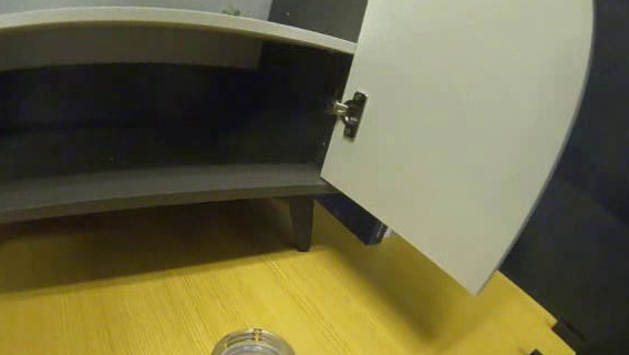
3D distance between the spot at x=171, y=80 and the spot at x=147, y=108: 6 cm.
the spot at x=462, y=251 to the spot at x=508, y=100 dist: 14 cm.
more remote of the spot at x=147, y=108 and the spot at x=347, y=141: The spot at x=147, y=108.
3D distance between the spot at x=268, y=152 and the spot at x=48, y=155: 28 cm.
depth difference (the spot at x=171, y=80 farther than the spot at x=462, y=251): 28 cm.
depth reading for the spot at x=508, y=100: 23 cm.
